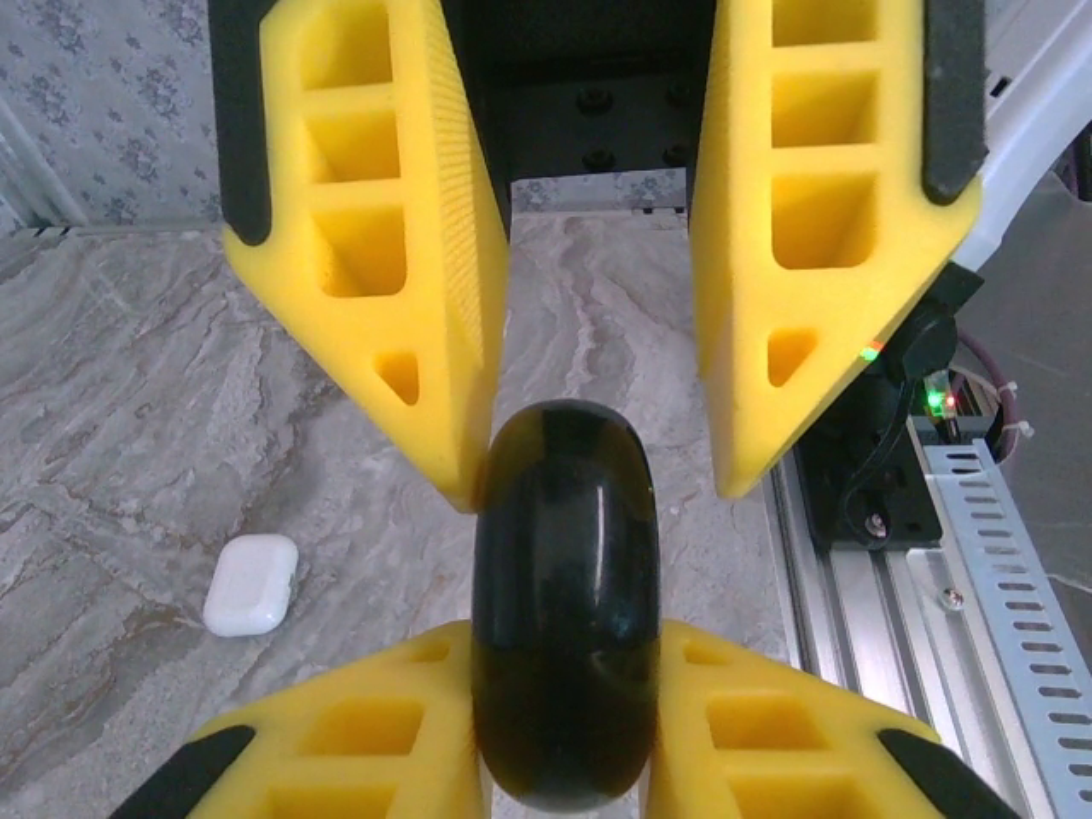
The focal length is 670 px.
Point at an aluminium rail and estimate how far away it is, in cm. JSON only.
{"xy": [973, 563], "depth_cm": 36.6}
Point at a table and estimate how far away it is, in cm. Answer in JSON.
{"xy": [137, 393], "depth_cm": 50.4}
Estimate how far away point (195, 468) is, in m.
0.451
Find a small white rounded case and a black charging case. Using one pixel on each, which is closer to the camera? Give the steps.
Small white rounded case: pixel (251, 586), depth ≈ 36.7 cm
Black charging case: pixel (563, 563), depth ≈ 6.3 cm
Comparison: 6.3 < 36.7
Closer to the camera: black charging case
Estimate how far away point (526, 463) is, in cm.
6.9
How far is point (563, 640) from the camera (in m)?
0.061
